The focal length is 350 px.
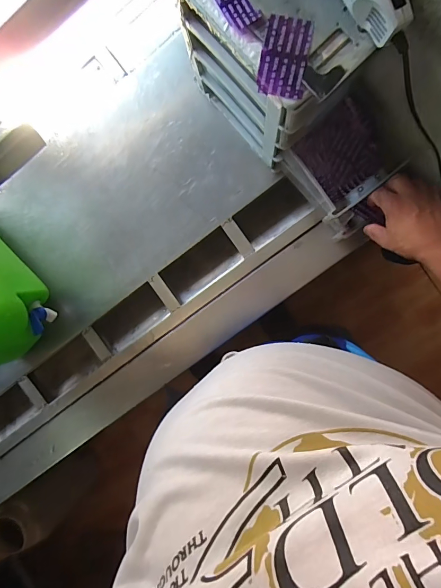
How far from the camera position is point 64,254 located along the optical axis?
694 millimetres

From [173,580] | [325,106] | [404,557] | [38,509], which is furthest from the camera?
[38,509]

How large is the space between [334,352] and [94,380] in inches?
20.05

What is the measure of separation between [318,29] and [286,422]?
394mm

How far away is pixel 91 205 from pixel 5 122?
0.277 metres

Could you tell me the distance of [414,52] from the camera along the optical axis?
1.305 ft

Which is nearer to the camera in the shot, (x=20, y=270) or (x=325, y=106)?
(x=325, y=106)

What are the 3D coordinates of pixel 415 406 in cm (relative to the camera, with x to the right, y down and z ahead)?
(15.8, 9.1, 28.7)

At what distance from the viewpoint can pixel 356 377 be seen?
318 millimetres

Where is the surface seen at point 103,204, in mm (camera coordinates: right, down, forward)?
(-222, -170, 670)

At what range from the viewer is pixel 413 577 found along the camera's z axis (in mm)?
133

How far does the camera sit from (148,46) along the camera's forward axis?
651 mm

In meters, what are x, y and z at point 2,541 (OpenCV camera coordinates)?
(-0.603, 0.685, 0.982)

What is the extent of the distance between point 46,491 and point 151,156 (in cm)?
98.0

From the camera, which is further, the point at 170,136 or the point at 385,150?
the point at 170,136

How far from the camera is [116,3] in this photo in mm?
657

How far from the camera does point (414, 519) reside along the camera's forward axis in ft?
0.495

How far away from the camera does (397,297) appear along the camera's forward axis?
113.4 cm

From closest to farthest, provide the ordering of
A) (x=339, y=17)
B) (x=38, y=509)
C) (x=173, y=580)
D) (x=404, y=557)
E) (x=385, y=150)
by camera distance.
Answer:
(x=404, y=557) < (x=173, y=580) < (x=339, y=17) < (x=385, y=150) < (x=38, y=509)

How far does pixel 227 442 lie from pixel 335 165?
452 mm

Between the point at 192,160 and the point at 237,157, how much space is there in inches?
3.29

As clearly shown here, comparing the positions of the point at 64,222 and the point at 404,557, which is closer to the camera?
the point at 404,557

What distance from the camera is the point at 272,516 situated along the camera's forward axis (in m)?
0.208
